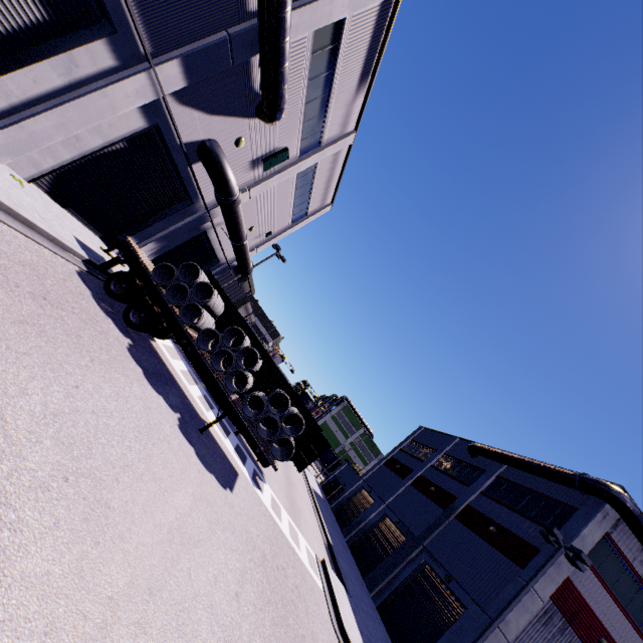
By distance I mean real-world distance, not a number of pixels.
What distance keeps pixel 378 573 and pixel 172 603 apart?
2454 cm

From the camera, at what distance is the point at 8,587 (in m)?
2.95

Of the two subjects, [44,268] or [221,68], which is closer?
[44,268]

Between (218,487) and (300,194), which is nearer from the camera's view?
(218,487)

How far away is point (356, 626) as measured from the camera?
12.8 meters

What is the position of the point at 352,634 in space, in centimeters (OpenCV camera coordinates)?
(110, 1122, 1153)

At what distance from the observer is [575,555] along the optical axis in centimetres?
1528

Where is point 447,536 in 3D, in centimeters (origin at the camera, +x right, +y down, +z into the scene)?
(885, 1506, 2258)

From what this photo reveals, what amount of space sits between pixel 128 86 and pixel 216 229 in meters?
10.3

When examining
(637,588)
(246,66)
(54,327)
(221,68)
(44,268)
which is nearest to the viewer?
(54,327)

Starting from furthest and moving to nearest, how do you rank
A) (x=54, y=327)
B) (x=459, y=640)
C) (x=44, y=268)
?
(x=459, y=640), (x=44, y=268), (x=54, y=327)

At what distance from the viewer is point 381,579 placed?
22.6 metres

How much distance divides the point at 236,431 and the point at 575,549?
17.1 meters

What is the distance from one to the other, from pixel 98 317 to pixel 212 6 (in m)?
9.29

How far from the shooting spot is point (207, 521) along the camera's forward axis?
7.40 meters

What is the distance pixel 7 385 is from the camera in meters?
4.47

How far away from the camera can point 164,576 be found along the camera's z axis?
4.94 metres

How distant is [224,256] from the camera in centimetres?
2322

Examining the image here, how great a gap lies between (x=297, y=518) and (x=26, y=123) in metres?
19.2

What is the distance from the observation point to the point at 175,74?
9.73 meters

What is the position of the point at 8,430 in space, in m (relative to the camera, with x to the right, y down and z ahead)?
(-3.91, 1.36, 4.02)

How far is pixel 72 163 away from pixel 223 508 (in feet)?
38.1

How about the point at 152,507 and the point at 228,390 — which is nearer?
the point at 152,507
